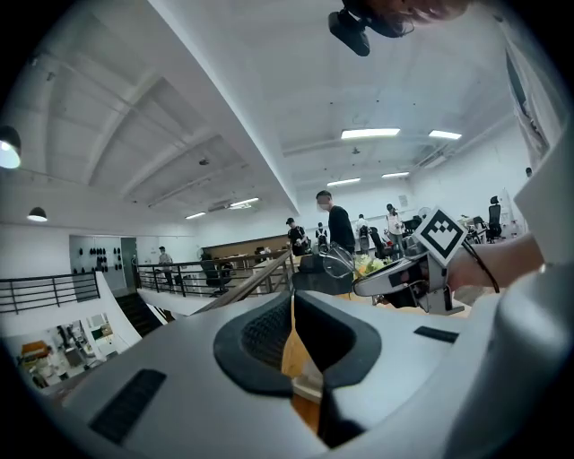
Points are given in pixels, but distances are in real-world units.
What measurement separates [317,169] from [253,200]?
2471 mm

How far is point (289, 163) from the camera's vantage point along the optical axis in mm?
3808

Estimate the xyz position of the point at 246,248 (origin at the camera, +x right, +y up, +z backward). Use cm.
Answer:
(-171.4, -92.4, -536.3)

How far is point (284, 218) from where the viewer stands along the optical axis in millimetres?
5203

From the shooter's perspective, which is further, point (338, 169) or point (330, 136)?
point (338, 169)

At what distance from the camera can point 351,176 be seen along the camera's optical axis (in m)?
4.480

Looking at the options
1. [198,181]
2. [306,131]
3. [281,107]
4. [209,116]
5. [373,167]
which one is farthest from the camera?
[373,167]

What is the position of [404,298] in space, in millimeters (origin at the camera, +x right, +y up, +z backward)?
(197, -124, -171)

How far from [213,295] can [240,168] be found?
10.685 ft

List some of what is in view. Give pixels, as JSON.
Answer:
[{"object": "glasses", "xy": [336, 263]}]

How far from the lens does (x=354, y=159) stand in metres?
3.812

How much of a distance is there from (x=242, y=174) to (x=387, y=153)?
4610 millimetres

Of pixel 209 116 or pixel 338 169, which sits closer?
pixel 209 116

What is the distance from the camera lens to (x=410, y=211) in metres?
4.557

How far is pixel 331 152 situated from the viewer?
11.378 ft

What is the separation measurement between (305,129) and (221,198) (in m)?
3.969

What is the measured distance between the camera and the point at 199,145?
2.273m

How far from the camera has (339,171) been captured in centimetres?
450.4
